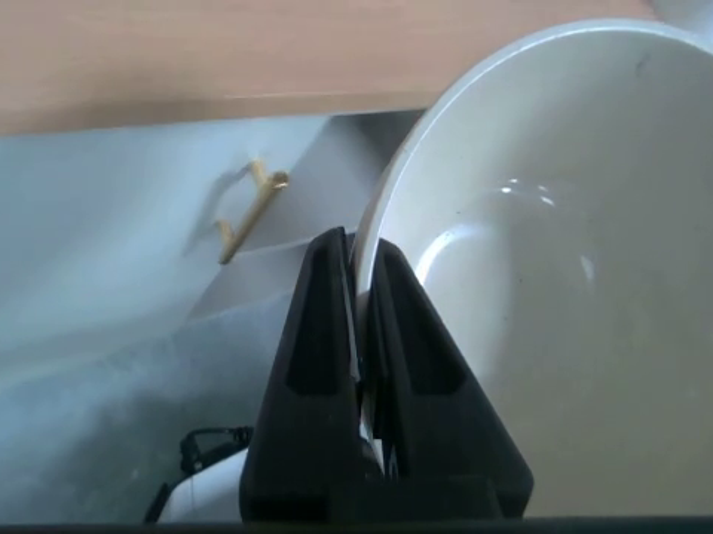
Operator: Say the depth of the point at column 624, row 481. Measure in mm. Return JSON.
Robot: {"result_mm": 157}
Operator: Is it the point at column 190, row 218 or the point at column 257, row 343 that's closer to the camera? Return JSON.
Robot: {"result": "point at column 190, row 218"}
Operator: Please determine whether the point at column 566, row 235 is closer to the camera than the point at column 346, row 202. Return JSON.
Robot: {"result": true}
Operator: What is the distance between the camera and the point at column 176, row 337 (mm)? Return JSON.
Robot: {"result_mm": 909}
